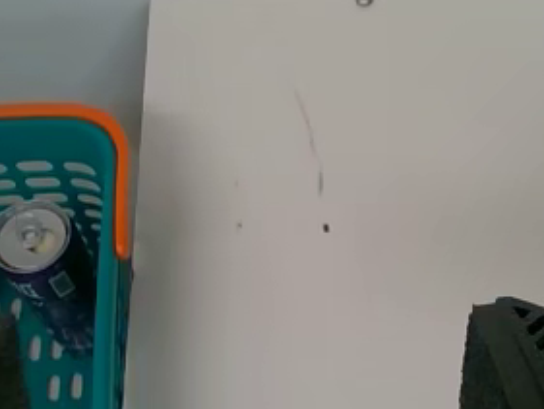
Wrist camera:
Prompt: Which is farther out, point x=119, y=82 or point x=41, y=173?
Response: point x=119, y=82

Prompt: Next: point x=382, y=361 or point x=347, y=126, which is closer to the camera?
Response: point x=382, y=361

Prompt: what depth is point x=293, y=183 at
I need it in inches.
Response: 20.4 inches

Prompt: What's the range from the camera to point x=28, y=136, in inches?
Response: 20.4 inches

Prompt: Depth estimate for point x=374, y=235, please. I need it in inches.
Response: 19.5 inches

